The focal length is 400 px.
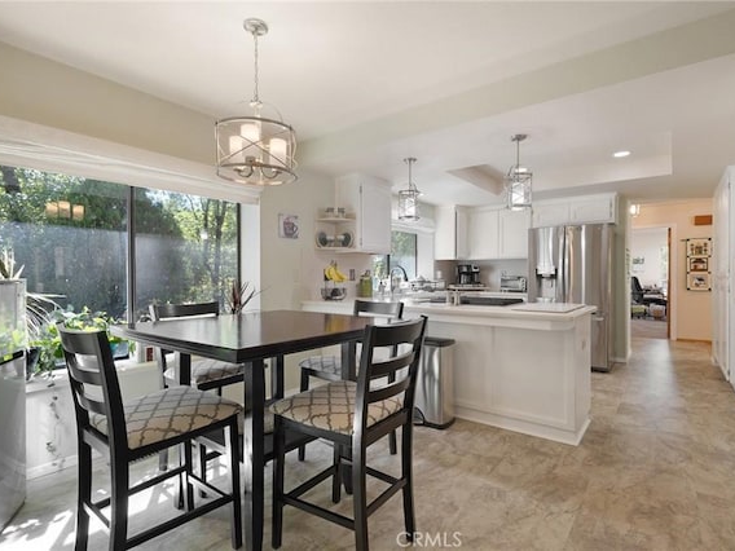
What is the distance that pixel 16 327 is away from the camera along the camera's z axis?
80.0 inches

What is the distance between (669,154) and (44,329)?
217 inches

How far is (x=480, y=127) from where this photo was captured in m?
2.86

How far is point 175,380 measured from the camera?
93.7 inches

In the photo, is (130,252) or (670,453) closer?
(670,453)

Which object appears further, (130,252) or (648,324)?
(648,324)

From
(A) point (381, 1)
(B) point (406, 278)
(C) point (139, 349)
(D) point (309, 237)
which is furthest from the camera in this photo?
(B) point (406, 278)

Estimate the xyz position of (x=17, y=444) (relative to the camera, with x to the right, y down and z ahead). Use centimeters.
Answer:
(-170, 82, 201)

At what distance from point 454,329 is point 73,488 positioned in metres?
2.60

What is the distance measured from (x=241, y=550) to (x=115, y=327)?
3.88 ft

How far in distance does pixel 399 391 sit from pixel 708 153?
11.5 feet

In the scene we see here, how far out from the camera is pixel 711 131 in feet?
9.26

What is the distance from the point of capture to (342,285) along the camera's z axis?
4375mm

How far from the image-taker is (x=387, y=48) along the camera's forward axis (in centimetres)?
229

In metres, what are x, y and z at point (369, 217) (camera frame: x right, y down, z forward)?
(0.02, -0.60, 4.19)

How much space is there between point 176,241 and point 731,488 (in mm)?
3916

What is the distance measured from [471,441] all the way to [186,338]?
6.54 feet

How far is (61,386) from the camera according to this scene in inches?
96.9

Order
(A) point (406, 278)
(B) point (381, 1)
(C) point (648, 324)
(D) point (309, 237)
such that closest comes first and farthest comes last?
(B) point (381, 1), (D) point (309, 237), (A) point (406, 278), (C) point (648, 324)

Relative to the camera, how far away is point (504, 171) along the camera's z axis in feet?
16.4

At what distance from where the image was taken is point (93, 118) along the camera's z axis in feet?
8.57

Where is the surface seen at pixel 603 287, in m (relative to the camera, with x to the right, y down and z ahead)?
(2.74, 0.14, 4.63)

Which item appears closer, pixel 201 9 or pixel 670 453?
pixel 201 9
